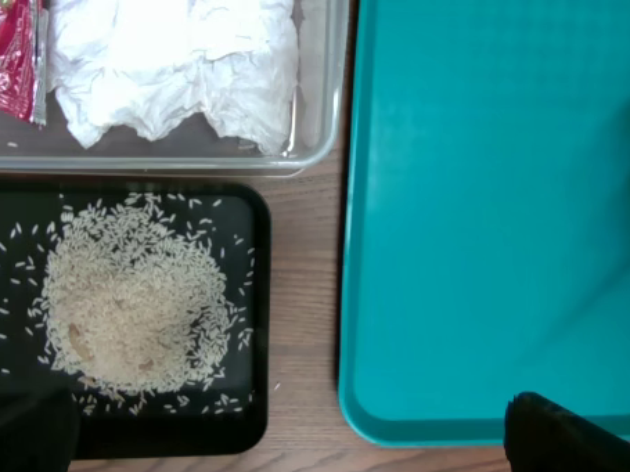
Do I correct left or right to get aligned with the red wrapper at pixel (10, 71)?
left
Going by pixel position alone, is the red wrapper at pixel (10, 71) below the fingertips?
no
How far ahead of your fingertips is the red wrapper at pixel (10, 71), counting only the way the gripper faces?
19.8 centimetres
